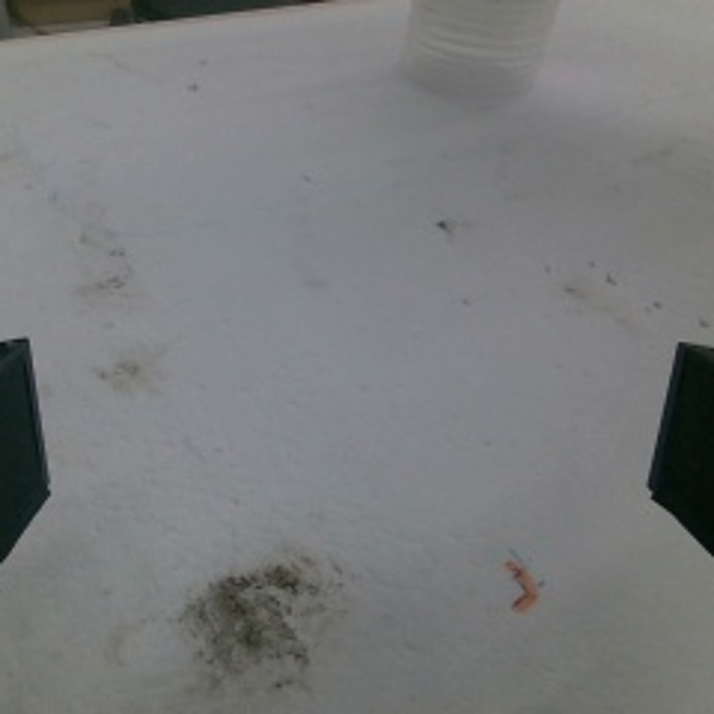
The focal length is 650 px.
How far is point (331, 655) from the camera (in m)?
0.121
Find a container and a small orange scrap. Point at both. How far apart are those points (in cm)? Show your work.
Container: pixel (483, 46), depth ≈ 30.4 cm
Small orange scrap: pixel (525, 584), depth ≈ 13.4 cm
Gap in the image plane ≈ 19.9 cm
Depth gap = 30.4 − 13.4 = 17.0 cm
Distance = √(gap in the image plane² + depth gap²) = √(19.9² + 17.0²) = 26.2 cm
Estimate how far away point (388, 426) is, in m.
0.163
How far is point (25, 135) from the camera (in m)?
0.269
